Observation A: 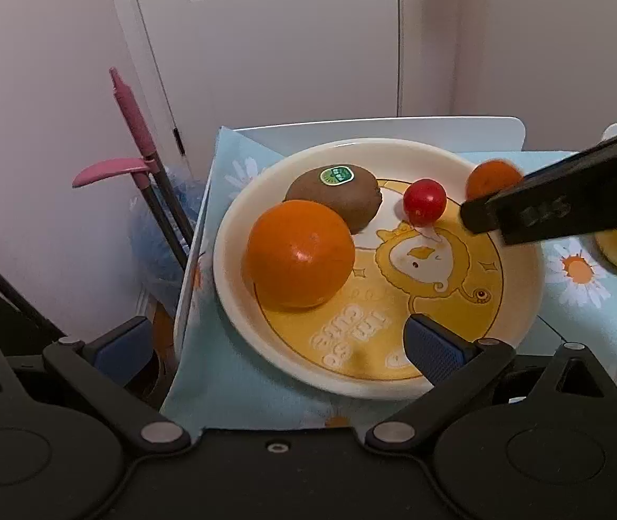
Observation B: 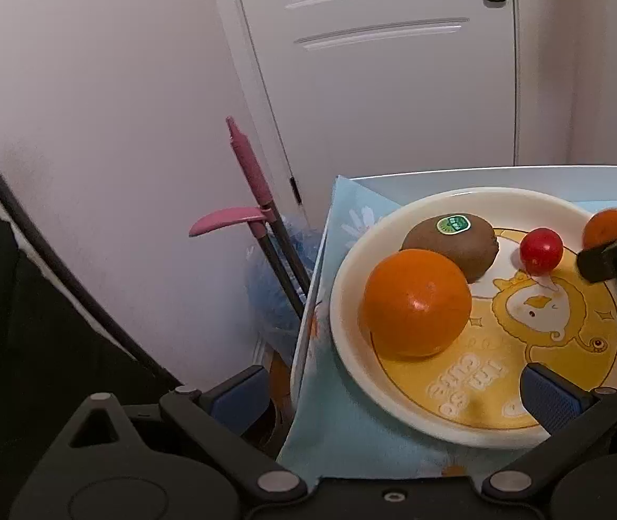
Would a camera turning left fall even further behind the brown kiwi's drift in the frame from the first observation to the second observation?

yes

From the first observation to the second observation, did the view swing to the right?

no

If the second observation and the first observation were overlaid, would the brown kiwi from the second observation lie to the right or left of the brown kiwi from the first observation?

right

